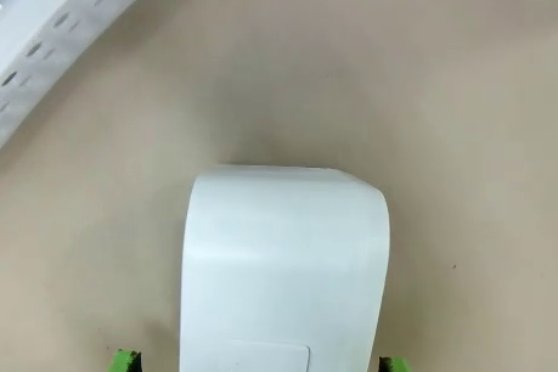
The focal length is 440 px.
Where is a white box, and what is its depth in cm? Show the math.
Location: (281, 282)
Edges: (180, 333), (373, 339)
Span in the image = √((373 − 180)² + (339 − 333)²) = 193 px
Real span ≈ 4.7 cm
Distance from the camera = focal length × real span / span in the image = 440 × 4.7 / 193 = 10.7 cm
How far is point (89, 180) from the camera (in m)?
0.168
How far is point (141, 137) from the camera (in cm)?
16.4
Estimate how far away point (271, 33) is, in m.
0.154
